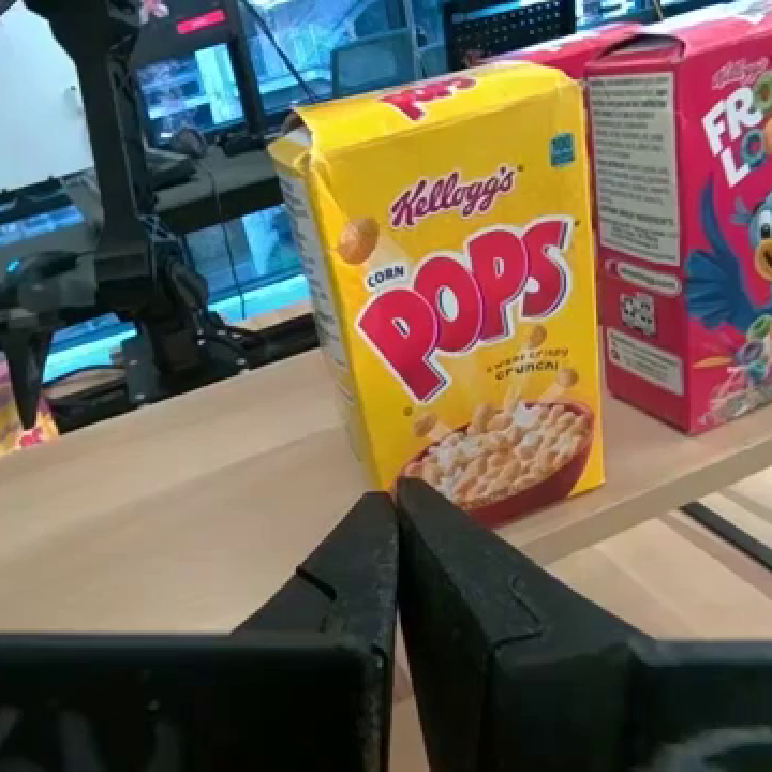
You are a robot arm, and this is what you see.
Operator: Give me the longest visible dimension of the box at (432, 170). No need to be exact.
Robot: End to end, the box at (432, 170) spans about 13cm.
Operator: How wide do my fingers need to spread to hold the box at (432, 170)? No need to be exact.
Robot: The width across the box at (432, 170) works out to 8cm.
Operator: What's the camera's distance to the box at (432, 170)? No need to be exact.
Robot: In this image, the depth of the box at (432, 170) is roughly 17cm.
